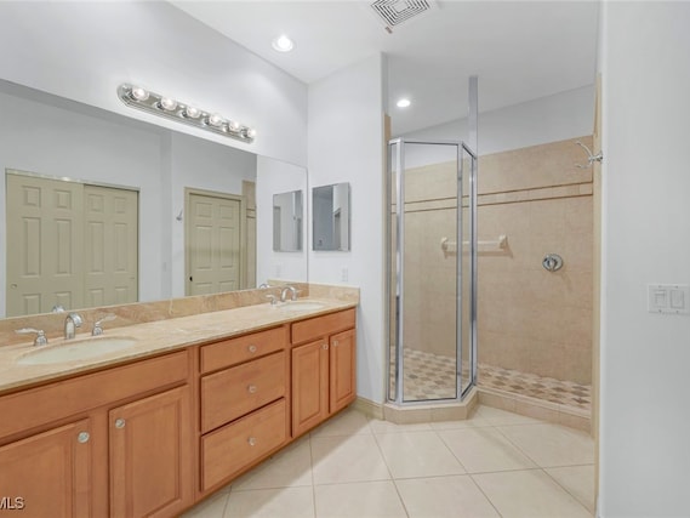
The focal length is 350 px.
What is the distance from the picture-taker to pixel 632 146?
135 cm

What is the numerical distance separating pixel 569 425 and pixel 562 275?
122cm

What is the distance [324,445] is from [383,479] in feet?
1.53

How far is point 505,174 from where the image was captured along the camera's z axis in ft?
11.1

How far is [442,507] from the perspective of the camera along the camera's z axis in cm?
171

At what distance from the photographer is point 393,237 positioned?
2.62 meters

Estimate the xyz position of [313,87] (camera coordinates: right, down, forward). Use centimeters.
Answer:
(-28, -146, 295)

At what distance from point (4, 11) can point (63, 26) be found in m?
0.22

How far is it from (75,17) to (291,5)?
3.72 feet

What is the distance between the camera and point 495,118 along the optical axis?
137 inches

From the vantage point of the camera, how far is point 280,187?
9.15 ft

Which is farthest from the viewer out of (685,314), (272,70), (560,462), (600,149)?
(272,70)

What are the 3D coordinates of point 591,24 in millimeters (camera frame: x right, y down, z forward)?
(1561, -1490, 2280)

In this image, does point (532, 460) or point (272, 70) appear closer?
point (532, 460)

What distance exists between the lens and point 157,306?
1.98 m

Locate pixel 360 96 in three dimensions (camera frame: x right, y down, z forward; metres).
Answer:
(0.11, -1.24, 2.65)

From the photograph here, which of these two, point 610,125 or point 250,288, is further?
point 250,288

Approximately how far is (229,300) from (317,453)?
3.77ft

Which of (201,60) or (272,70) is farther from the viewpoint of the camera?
(272,70)

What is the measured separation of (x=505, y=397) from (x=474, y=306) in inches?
28.9

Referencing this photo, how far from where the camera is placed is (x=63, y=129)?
5.37 ft

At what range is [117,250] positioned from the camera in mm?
1832

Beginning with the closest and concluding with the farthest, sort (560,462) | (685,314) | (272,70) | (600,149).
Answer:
(685,314) → (600,149) → (560,462) → (272,70)
